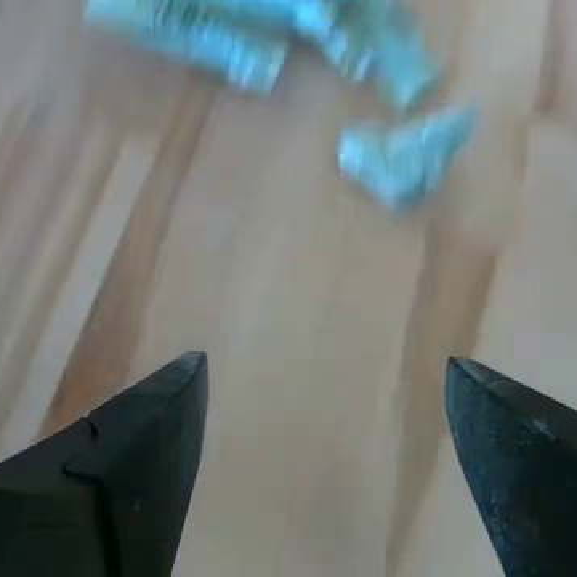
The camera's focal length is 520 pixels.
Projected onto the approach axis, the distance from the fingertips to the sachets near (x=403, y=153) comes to 83 mm.
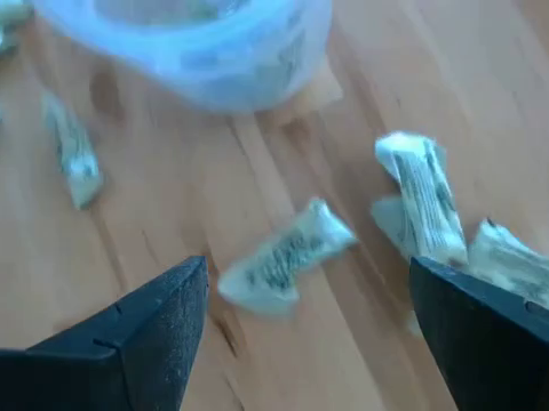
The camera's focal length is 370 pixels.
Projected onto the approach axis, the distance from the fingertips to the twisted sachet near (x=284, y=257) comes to 49 mm.
